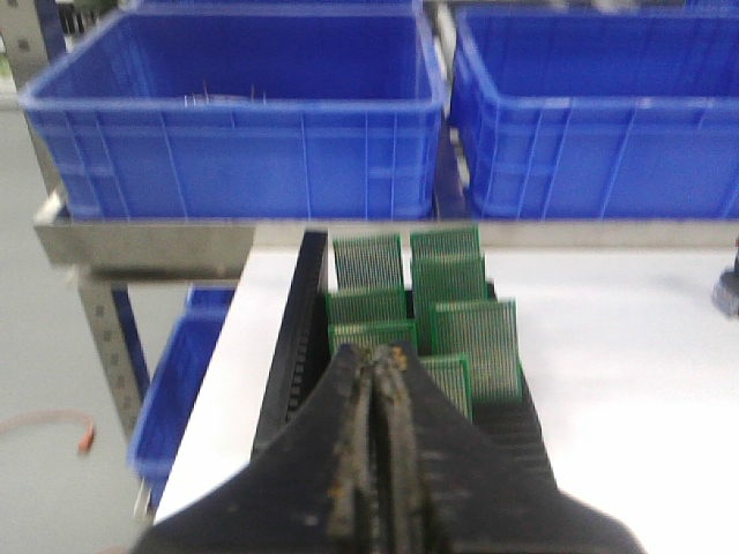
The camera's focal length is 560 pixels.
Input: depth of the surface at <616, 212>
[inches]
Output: The surface at <616, 212> sits 25.4in from the camera.
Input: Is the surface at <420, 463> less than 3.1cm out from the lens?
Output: no
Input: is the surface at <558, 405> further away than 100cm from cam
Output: no
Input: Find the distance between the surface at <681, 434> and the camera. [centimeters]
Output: The surface at <681, 434> lies at roughly 42.7cm from the camera.
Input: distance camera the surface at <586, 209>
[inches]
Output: Relative to the camera, the surface at <586, 209> sits at a depth of 25.4in.
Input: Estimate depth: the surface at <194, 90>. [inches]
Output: The surface at <194, 90> appears at a camera distance of 34.1in.
